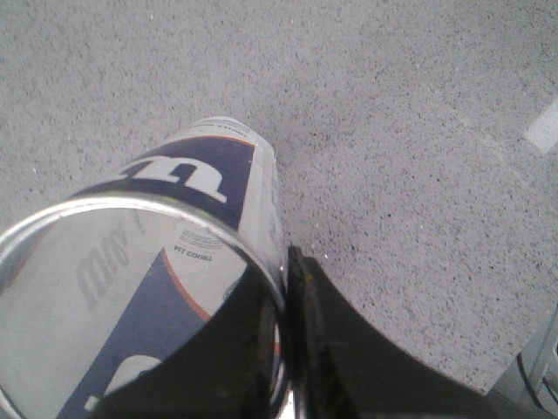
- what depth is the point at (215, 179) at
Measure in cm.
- ~12.6 cm
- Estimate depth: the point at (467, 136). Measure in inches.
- ~15.8 in
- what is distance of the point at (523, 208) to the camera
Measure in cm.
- ~38.5 cm
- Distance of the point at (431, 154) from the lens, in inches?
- ~15.5 in
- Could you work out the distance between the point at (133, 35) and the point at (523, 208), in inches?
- ~15.3 in
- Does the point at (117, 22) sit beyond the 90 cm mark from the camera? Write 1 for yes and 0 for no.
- 0
